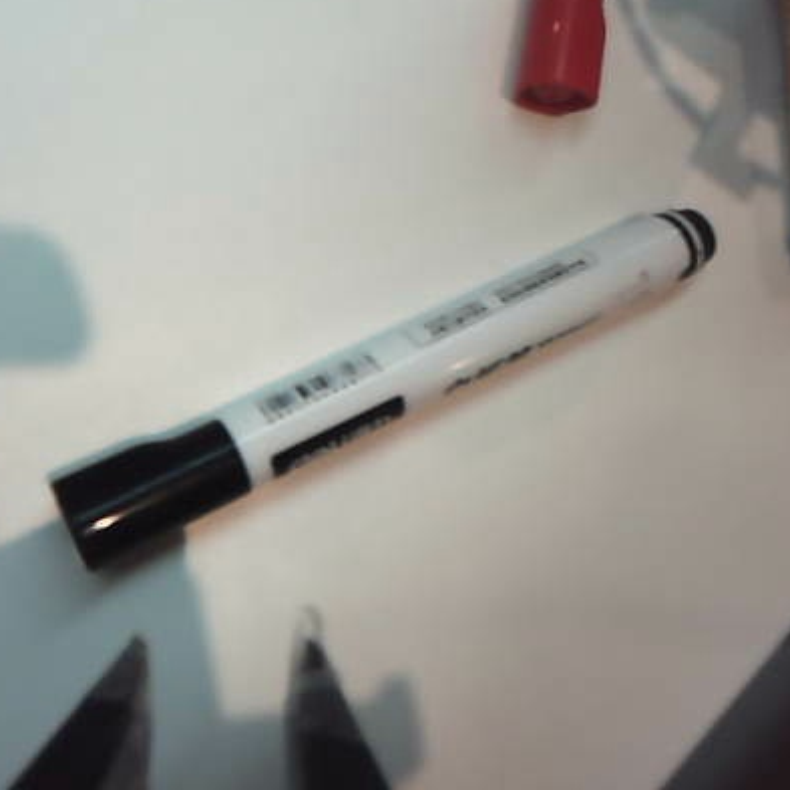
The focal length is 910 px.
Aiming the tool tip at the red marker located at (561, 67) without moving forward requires 0.059 m right and 0.032 m up.
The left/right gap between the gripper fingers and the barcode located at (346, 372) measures 0.015 m right.
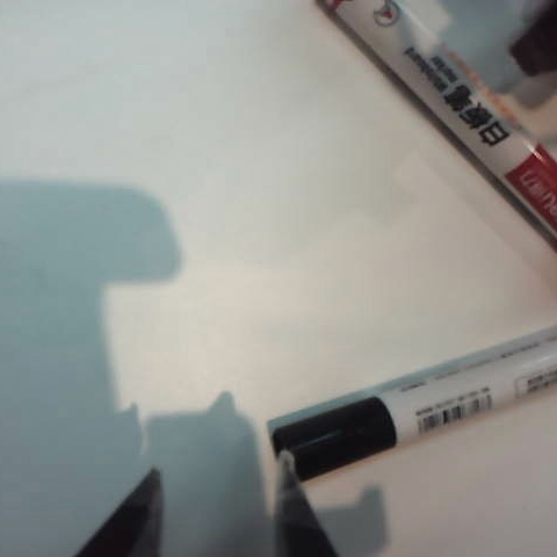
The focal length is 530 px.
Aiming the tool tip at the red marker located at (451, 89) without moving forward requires 0.063 m right and 0.052 m up.
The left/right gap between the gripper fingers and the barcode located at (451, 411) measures 0.059 m right.
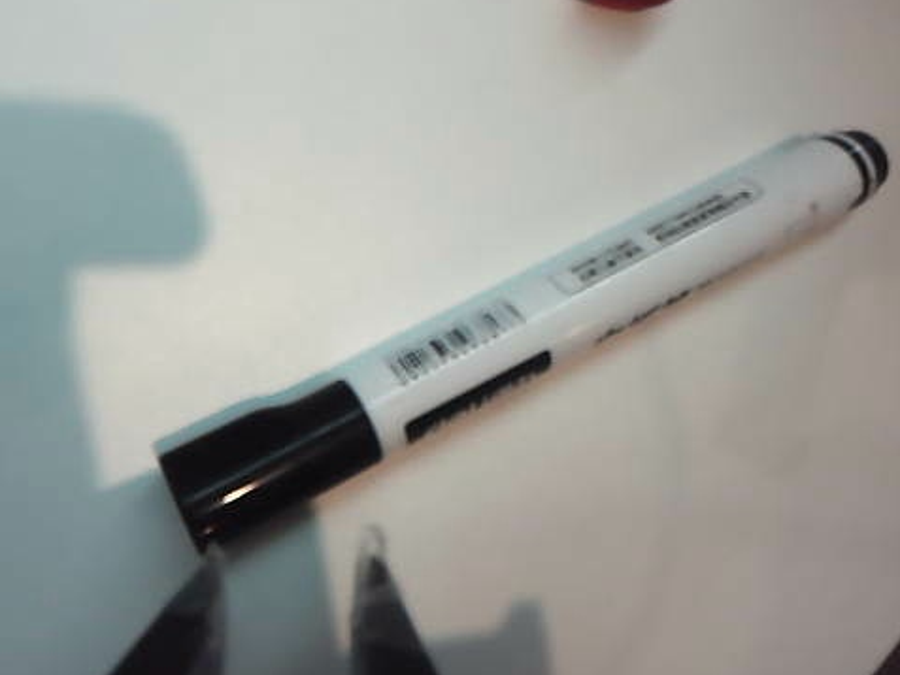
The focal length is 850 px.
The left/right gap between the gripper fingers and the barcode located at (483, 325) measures 0.027 m right.
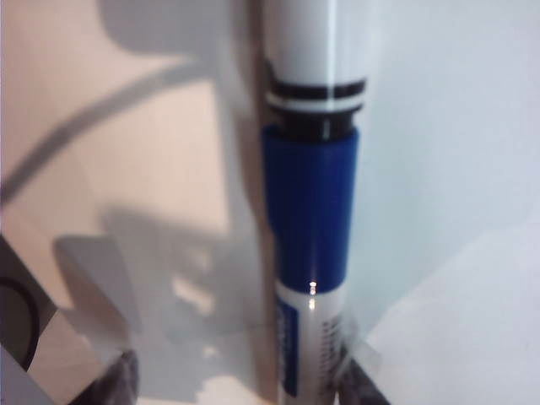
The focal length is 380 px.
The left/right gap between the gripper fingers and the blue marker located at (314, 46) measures 0.015 m right.
